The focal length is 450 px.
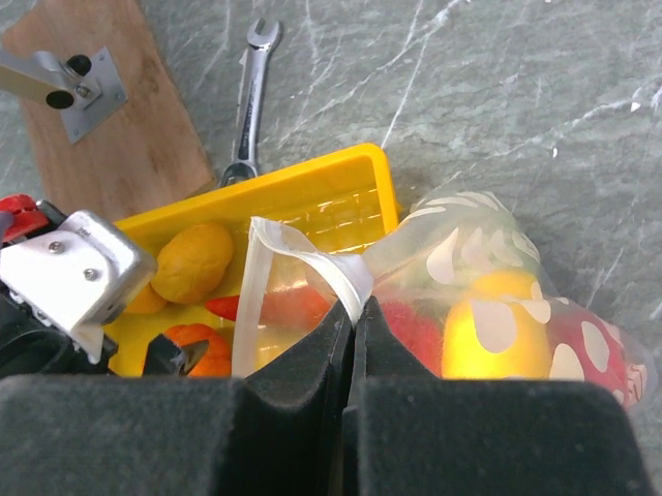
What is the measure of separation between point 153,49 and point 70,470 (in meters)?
0.648

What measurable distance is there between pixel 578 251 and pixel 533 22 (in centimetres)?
22.4

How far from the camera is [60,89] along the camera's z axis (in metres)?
0.545

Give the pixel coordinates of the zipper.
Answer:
(251,289)

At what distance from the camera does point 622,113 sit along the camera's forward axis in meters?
0.357

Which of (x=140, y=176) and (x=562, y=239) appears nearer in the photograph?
(x=562, y=239)

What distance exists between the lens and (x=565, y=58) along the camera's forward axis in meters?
0.386

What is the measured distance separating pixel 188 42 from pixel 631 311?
1.879 feet

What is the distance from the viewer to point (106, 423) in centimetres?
3.3

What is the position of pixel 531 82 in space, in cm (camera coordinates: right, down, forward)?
(18.4, -15.3, 39.4)

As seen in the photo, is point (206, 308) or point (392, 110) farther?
point (206, 308)

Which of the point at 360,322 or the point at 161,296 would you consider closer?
the point at 360,322

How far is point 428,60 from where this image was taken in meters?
0.440

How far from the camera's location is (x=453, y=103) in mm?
421

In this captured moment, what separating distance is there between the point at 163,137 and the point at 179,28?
158 millimetres

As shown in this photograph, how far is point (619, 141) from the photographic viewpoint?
354 millimetres

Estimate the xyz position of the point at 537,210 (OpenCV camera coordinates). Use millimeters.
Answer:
(179, -33, 372)

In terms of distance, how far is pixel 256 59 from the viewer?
1.723ft
